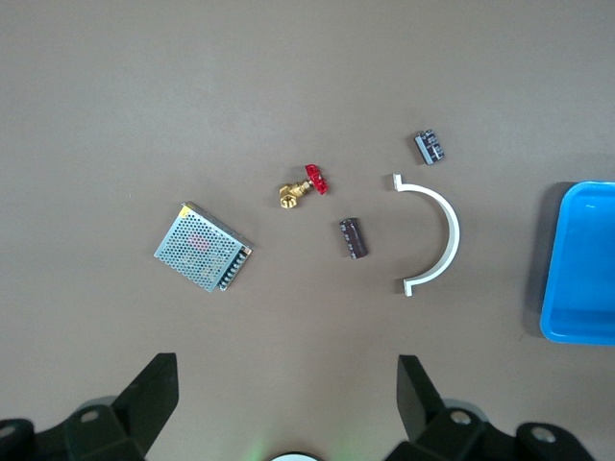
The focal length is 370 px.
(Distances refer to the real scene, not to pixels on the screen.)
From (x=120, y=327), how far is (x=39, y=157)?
31.6cm

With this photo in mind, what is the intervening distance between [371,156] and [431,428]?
20.60 inches

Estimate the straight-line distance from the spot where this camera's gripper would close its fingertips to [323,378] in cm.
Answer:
54.4

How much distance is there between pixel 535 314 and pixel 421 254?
0.745 feet

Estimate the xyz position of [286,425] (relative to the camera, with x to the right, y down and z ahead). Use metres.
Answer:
(-0.044, 0.358, 0.691)

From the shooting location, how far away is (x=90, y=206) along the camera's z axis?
2.034ft

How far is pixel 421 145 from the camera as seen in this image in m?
0.56

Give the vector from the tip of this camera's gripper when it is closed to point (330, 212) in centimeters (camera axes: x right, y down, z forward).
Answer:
(4.2, -9.8, 44.6)

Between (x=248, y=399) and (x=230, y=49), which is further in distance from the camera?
(x=248, y=399)

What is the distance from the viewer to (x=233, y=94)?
0.58m

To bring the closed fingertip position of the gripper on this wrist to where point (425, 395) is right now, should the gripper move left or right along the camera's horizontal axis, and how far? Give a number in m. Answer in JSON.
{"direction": "right", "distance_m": 0.047}

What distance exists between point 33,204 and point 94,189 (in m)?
0.11

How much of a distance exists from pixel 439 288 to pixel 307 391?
299mm

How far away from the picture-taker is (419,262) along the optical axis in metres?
0.62

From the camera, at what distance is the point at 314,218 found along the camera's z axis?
2.010ft

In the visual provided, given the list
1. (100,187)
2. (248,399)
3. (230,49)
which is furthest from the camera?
(248,399)

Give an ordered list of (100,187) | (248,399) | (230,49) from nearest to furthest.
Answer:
1. (230,49)
2. (100,187)
3. (248,399)

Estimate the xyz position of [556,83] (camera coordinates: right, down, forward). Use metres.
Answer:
(0.374, -0.230, 0.560)

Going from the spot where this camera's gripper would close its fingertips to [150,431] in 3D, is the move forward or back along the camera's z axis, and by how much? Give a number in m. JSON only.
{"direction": "back", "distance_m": 0.040}

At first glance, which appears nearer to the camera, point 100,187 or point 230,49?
point 230,49

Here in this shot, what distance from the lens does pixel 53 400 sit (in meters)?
0.69

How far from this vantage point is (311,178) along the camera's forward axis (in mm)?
555

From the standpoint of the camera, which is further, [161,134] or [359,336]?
[359,336]

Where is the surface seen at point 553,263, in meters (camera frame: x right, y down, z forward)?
(0.383, 0.046, 0.581)

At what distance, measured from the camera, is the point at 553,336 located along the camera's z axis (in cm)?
60.7

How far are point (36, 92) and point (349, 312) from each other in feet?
2.03

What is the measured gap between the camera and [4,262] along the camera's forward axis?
0.64m
